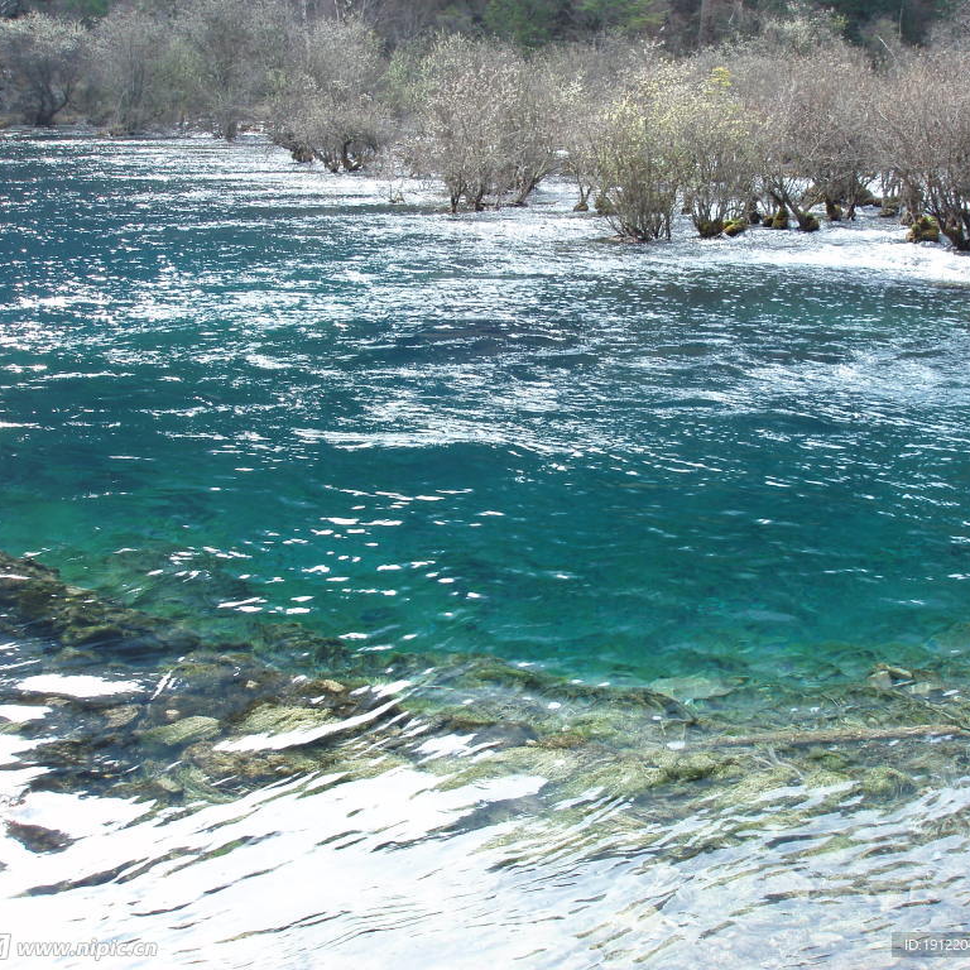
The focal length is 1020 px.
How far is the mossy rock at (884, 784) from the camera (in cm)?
525.0
